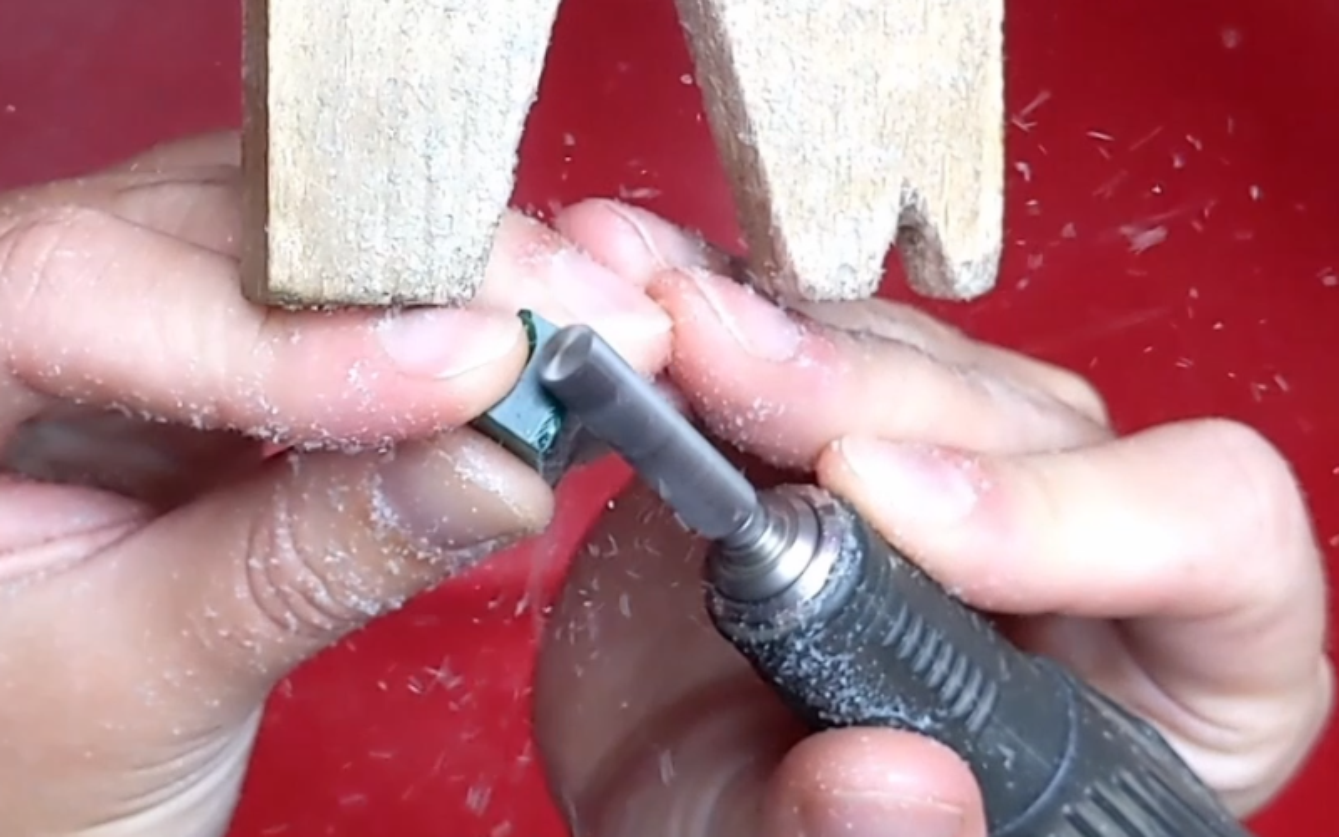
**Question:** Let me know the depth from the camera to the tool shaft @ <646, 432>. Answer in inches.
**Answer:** The tool shaft @ <646, 432> sits about 10.7 in away.

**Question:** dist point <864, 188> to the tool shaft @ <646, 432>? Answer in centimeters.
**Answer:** About 4.4 cm.

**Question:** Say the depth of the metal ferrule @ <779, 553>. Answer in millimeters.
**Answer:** Maybe 291 mm.

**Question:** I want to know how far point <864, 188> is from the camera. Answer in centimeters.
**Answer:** Roughly 29.5 cm.

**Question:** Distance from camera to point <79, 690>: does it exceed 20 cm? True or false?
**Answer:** True.

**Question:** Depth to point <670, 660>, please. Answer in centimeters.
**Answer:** It's 38.7 cm away.

